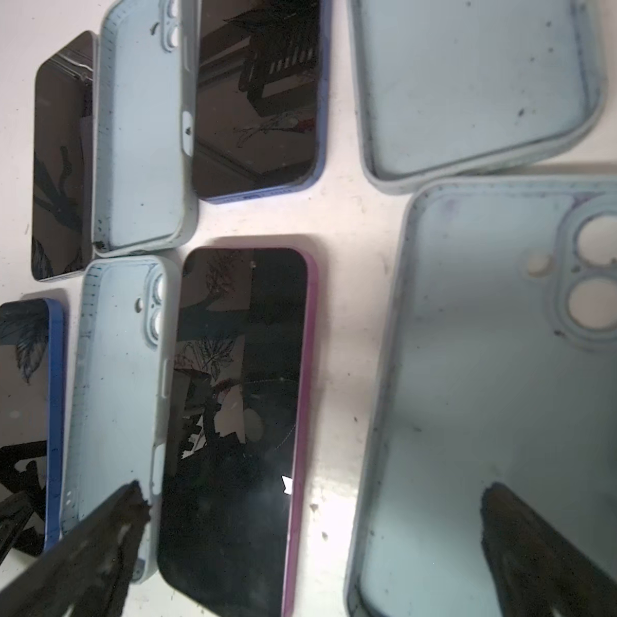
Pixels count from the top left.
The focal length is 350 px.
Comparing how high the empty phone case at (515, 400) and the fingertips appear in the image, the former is higher.
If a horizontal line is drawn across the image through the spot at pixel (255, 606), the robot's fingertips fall above it.
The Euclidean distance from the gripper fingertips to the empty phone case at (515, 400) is 7.0 centimeters.
